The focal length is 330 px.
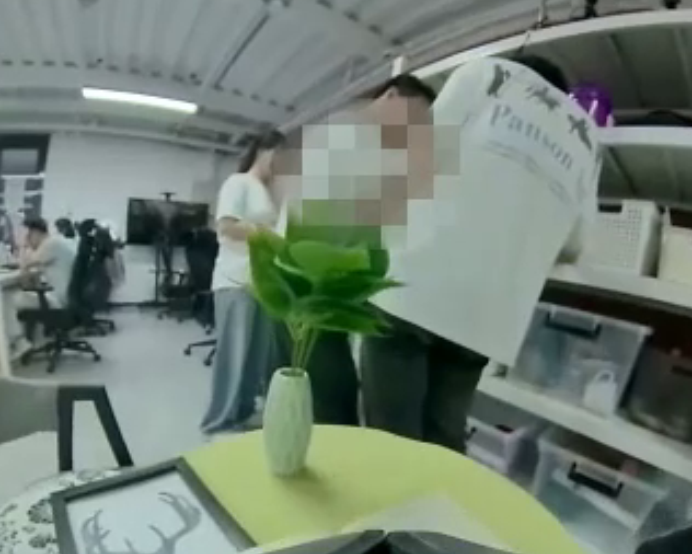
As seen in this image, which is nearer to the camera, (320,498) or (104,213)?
(320,498)

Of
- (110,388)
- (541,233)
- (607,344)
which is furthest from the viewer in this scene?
(110,388)

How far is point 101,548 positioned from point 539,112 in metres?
0.925

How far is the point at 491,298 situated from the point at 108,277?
2945 millimetres

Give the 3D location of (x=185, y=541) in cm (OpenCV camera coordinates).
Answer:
(-14.7, 21.7, 21.1)

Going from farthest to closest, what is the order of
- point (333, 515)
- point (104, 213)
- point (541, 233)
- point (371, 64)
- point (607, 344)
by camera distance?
point (104, 213)
point (371, 64)
point (607, 344)
point (541, 233)
point (333, 515)

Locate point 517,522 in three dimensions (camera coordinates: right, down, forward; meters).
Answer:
(0.194, 0.267, 0.272)

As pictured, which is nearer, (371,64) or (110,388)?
(110,388)

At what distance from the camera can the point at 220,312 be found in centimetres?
150.6

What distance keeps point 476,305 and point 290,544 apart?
0.521 metres

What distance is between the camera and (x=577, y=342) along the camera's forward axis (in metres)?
0.850

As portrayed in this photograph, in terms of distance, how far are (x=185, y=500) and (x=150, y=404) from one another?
1.944 m

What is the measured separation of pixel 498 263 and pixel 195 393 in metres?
2.091

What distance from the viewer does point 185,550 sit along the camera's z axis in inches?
7.91

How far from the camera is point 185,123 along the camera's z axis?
4.582 m

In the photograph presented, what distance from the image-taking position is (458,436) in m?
0.746

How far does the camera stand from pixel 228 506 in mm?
273

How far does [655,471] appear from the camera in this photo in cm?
57.5

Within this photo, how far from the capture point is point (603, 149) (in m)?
0.868

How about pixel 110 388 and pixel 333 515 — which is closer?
pixel 333 515

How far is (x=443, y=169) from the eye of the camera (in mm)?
642

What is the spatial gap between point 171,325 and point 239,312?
10.020 feet

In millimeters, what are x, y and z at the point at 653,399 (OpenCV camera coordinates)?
(890, 299, 677)
